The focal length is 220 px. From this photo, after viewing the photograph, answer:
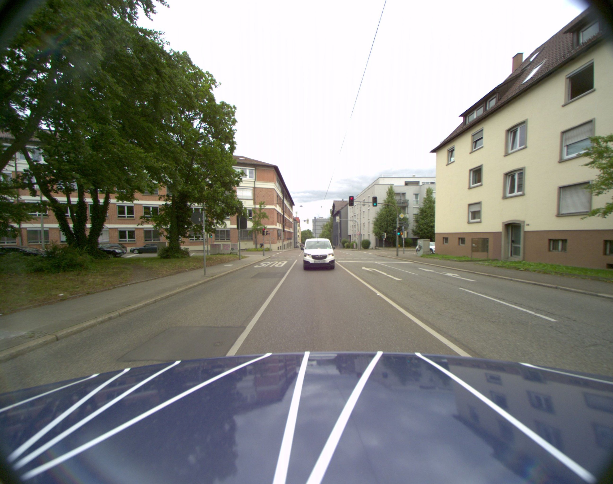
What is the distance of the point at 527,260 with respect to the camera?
13404mm

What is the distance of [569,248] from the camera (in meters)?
11.2

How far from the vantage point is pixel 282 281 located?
952cm

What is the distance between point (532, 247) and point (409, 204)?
106ft

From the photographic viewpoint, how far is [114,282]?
7.98m

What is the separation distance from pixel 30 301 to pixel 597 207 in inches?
842

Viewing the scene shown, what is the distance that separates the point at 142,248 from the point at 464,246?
3794 cm

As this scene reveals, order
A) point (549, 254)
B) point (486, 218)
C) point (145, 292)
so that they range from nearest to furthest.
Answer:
point (145, 292), point (549, 254), point (486, 218)

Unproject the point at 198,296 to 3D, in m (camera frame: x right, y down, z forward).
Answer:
(-3.69, 1.74, 7.26)

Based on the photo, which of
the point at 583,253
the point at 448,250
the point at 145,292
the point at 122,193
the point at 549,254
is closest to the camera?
the point at 145,292

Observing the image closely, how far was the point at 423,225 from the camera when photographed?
125ft

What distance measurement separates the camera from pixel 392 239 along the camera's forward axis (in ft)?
128

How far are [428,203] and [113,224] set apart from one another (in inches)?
2018

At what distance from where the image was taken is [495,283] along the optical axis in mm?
8930

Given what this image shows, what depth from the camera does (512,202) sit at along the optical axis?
14.3 m

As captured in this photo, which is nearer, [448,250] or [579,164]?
[579,164]

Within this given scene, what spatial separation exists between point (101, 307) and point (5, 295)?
2.78m

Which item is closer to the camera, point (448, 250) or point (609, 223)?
point (609, 223)

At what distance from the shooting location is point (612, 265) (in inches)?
379

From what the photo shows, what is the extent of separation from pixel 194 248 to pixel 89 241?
2194 centimetres

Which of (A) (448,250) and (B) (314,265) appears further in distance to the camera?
(A) (448,250)

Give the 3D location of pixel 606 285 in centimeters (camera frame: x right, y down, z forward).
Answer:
(1052, 144, 759)

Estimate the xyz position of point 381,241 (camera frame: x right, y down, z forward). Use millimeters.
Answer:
(13885, -617, 40714)
